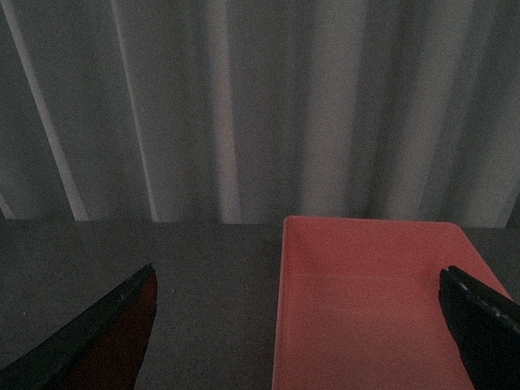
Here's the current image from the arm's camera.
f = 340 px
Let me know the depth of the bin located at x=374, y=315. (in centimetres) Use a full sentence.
The distance between the lens and the bin located at x=374, y=315 is 46.1 cm.
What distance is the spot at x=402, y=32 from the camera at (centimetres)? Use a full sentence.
In this image, the depth of the spot at x=402, y=32 is roughly 51.0 cm.
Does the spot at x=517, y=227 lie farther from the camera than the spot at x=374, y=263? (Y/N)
Y
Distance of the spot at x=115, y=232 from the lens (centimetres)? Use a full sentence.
The distance between the lens and the spot at x=115, y=232 is 64.2 cm.
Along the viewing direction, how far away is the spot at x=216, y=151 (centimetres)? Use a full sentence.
Measured from the camera, the spot at x=216, y=151 is 60.7 cm away.
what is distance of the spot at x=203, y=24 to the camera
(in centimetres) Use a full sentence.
The scene depth at the spot at x=203, y=24 is 51.7 cm.
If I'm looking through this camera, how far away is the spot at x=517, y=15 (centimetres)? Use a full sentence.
Along the camera's viewing axis, the spot at x=517, y=15 is 49.3 cm out.
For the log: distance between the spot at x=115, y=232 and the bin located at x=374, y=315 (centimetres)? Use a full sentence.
The actual distance between the spot at x=115, y=232 and the bin located at x=374, y=315 is close to 47.7 cm.
